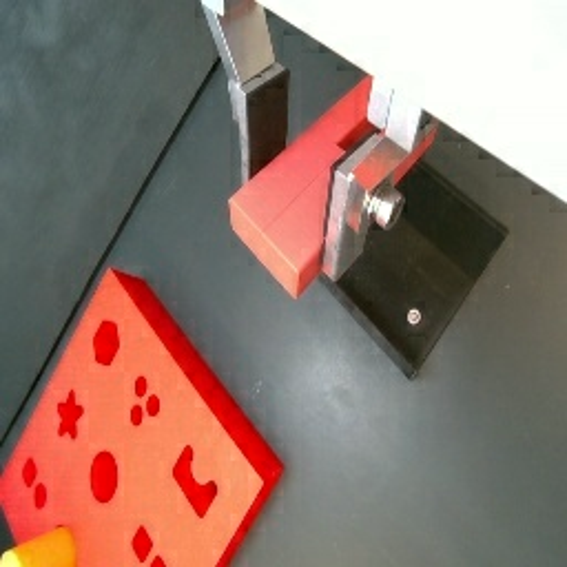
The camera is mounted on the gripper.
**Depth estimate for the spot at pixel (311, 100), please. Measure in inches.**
About 14.0 in.

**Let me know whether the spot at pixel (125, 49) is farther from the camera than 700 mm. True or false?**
False.

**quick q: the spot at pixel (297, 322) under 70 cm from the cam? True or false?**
True.

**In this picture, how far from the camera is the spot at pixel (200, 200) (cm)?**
About 39.0 cm.

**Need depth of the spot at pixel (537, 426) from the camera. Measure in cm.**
About 25.2 cm.

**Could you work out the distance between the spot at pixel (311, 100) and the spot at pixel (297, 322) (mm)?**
About 171 mm.

